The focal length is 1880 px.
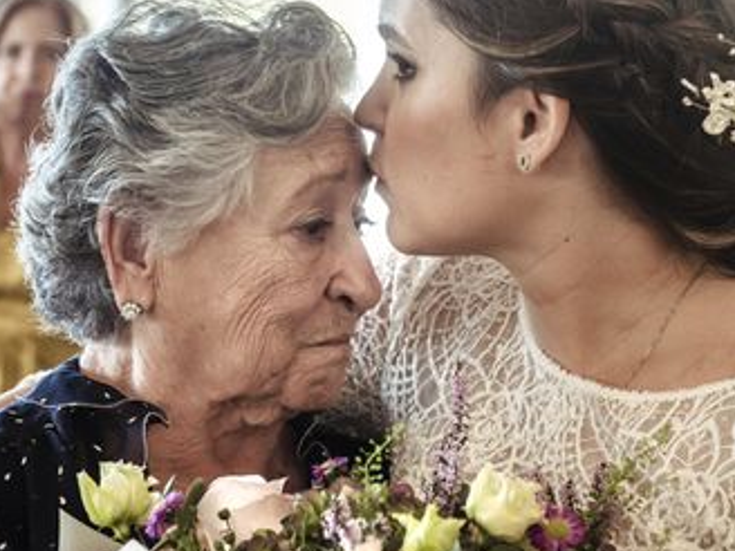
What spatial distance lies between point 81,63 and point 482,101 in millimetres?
384

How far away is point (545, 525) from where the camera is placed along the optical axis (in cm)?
131

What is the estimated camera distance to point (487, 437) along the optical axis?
1830 mm

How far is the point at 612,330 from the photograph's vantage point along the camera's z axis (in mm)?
1780

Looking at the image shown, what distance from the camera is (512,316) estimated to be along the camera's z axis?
1917 millimetres

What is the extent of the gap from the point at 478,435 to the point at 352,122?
33cm

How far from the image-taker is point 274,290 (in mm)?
1771

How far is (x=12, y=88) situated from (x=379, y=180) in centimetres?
290

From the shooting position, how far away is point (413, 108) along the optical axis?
173cm

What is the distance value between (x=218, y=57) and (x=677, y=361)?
0.51m

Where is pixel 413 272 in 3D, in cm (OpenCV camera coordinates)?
(5, 0, 202)

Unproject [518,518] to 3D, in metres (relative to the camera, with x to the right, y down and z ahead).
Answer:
(0.10, 0.16, 1.26)

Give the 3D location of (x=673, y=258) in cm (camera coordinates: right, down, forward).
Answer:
(29, -2, 177)

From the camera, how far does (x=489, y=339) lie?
191 centimetres

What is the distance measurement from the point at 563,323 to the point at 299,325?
0.26 metres

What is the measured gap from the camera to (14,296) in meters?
4.41

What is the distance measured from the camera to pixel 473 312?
1.96m

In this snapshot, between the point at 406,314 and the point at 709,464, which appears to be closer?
the point at 709,464

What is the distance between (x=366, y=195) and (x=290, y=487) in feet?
0.99
